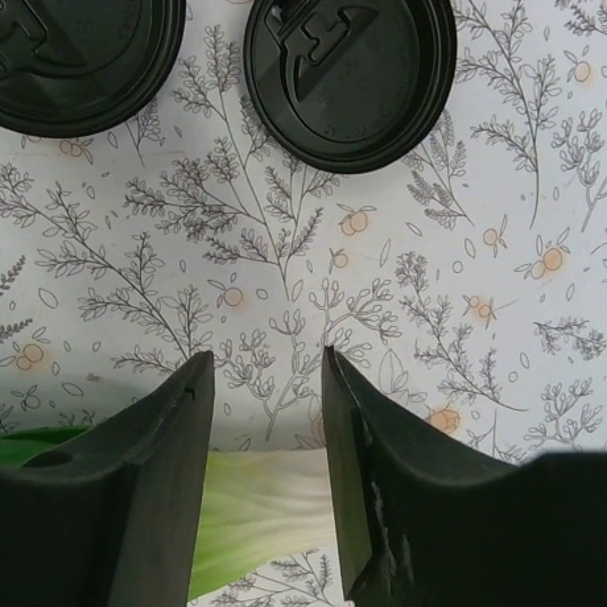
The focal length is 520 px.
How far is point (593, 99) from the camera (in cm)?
25.7
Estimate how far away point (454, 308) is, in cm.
27.4
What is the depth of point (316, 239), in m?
0.25
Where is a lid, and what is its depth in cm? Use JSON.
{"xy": [352, 52], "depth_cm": 22.1}
